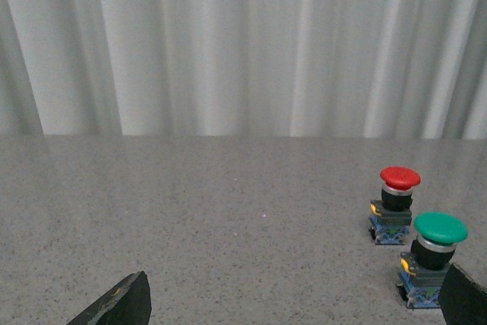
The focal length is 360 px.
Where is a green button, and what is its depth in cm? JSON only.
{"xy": [437, 226], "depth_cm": 27.1}
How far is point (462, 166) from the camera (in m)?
0.566
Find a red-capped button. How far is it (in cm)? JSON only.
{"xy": [398, 177], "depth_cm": 34.4}
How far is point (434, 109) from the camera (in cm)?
65.8
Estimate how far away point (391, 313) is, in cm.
29.3
